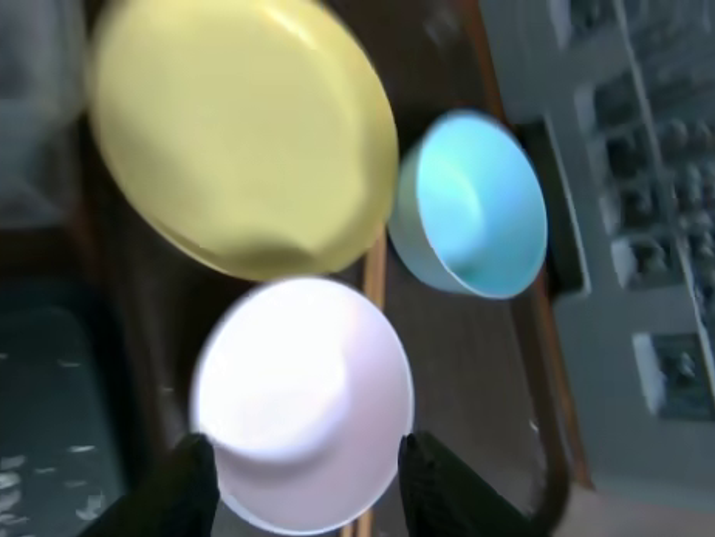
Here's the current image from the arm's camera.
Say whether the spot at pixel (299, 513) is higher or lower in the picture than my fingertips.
lower
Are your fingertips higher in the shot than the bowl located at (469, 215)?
no
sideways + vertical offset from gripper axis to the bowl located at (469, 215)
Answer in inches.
4.9 in to the right, 1.9 in down
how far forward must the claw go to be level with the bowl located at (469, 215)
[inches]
11.2 in
